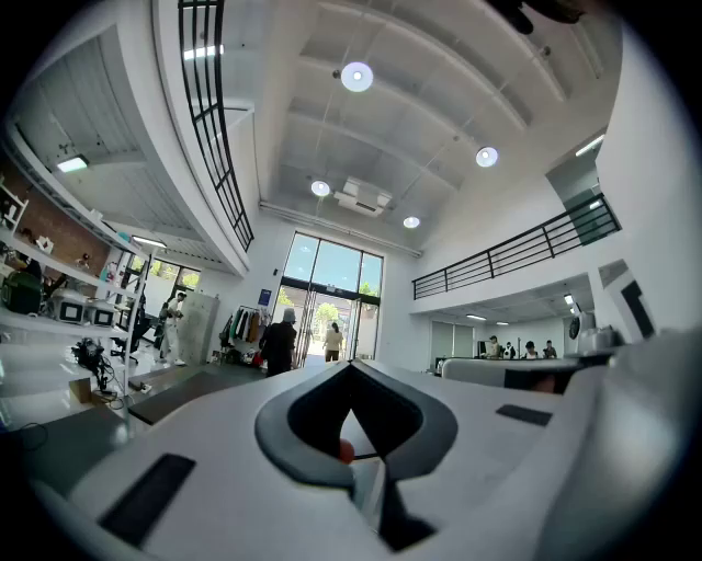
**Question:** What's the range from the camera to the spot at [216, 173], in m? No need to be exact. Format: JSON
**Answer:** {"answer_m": 2.0}

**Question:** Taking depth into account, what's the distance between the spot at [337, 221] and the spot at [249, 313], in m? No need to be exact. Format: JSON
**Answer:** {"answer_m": 3.9}

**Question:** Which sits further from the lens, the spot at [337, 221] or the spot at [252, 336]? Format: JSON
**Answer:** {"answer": "spot at [337, 221]"}

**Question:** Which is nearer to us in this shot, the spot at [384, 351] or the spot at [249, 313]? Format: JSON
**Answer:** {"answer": "spot at [249, 313]"}

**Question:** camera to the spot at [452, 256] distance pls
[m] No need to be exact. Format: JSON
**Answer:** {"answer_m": 4.6}

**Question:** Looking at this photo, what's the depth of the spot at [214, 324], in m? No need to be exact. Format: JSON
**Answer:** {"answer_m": 3.6}

